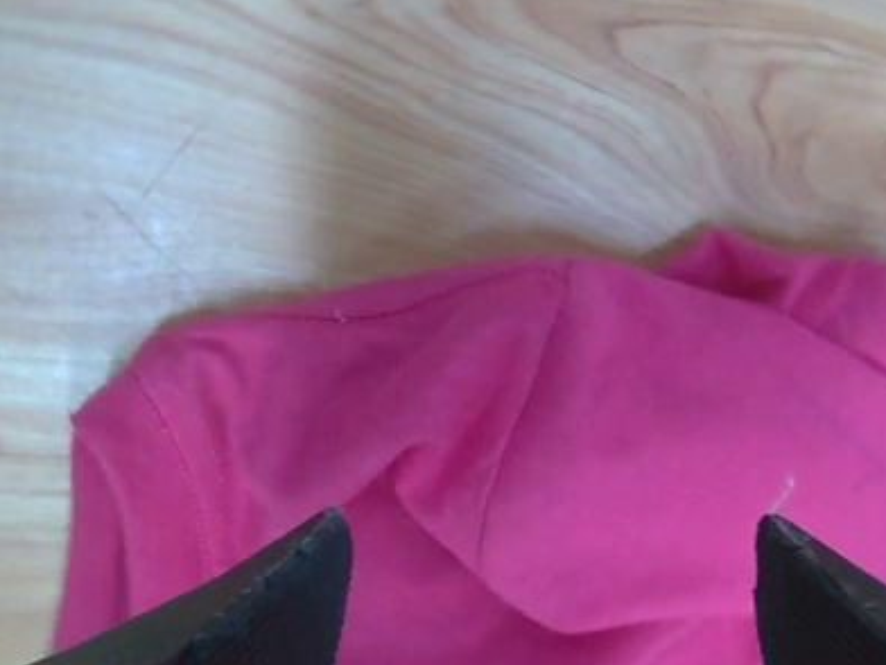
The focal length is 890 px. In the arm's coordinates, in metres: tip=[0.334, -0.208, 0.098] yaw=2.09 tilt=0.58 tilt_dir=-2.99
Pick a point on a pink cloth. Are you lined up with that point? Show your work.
Pink cloth: pixel (552, 442)
Spot straight below the gripper: (499, 441)
Error right in the image ≈ 0.012 m
Error up in the image ≈ 0.000 m
Image right, in the arm's axes = (cos(yaw), sin(yaw)) = (cos(2.09), sin(2.09)) = (-0.496, 0.868)
Image up, in the arm's axes = (-sin(yaw), cos(yaw)) = (-0.868, -0.496)
Move = error right × image right + error up × image up = 0.012 × (-0.496, 0.868) + 0.000 × (-0.868, -0.496) = (-0.006, 0.010) m
New position = tip + move = (0.334, -0.208) + (-0.006, 0.010) = (0.328, -0.198) m
Distance to move = √((-0.006)² + 0.010²) = 0.012 m
Lined up (within 0.02 m)? 0.012 < 0.02, so yes
